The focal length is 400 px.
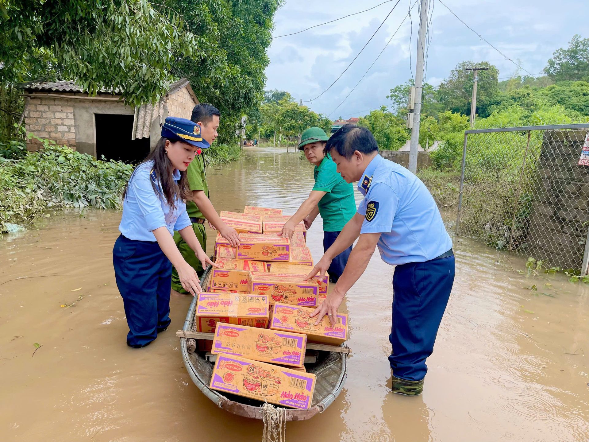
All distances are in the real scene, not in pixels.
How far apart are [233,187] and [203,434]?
37.5ft

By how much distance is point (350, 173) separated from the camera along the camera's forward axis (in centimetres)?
265

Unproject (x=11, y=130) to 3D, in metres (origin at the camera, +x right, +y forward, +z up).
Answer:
(-8.35, 11.88, 2.67)

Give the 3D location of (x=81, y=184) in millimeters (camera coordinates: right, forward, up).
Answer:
(-4667, 8836, 803)

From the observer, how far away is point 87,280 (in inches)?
189

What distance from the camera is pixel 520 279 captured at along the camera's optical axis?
5641 millimetres

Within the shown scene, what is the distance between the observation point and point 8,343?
334 centimetres

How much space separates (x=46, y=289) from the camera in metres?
4.47

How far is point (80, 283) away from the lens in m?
4.72

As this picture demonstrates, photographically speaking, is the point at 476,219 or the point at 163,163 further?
the point at 476,219

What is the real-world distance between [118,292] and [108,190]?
211 inches

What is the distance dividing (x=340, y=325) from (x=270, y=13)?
23371 mm

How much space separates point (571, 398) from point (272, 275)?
245cm

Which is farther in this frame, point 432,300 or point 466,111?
point 466,111

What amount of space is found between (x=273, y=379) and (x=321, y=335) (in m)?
0.51

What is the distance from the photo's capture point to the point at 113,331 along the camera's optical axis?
3.66 m

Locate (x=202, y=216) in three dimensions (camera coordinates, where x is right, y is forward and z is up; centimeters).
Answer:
(-97, 428, 5)

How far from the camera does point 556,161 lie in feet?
19.8

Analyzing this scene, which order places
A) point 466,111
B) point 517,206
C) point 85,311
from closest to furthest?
point 85,311
point 517,206
point 466,111

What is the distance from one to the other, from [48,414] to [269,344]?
1471mm

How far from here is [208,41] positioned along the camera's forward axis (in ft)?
52.0

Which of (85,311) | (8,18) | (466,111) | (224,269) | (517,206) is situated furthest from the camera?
(466,111)
